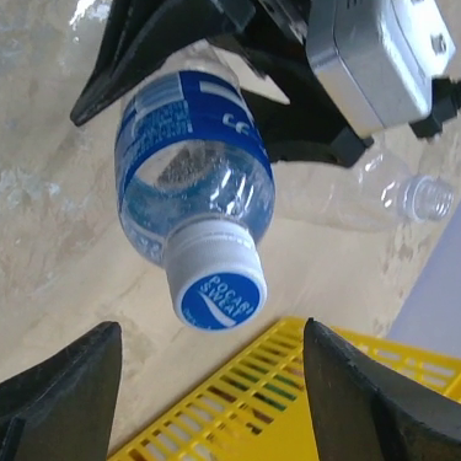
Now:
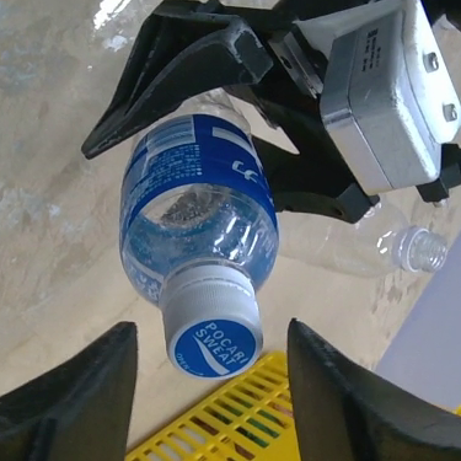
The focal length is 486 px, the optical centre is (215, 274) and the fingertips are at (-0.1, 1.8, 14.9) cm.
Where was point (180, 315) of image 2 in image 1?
[183, 272]
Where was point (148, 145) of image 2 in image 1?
[136, 107]
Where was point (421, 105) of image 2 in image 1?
[408, 38]
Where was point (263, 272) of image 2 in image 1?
[262, 224]
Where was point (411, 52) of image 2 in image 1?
out of view
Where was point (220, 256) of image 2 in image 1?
[218, 211]
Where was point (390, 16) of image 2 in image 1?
out of view
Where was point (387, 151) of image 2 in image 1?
[377, 90]
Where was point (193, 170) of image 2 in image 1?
[184, 127]
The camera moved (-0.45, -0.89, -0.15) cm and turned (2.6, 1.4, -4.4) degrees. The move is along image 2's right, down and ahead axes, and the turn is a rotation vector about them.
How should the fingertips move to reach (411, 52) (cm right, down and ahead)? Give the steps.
Same point in image 1: out of view, so can't triangulate
Estimated depth ≈ 13.7 cm
Right of the camera = (x - centre x) · depth / focal length = (411 - 215) · 13.7 / 486 = 5.5 cm
Down from the camera = (y - centre y) · depth / focal length = (52 - 274) · 13.7 / 486 = -6.3 cm
Offset = (right, down, depth) - fingertips = (5.5, -6.3, 13.7) - (-0.1, 1.8, 14.9) = (5.6, -8.1, -1.2) cm
Between the fingers? no
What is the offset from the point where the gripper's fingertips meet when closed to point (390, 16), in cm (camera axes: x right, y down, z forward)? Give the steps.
Same point in image 1: out of view, so can't triangulate
Estimated depth ≈ 14.8 cm
Right of the camera ≈ 5.4 cm
Down from the camera ≈ -8.0 cm
Offset = (right, down, depth) - fingertips = (5.4, -8.0, 14.8) - (-0.1, 1.8, 14.9) = (5.5, -9.8, -0.1) cm
Between the fingers? no
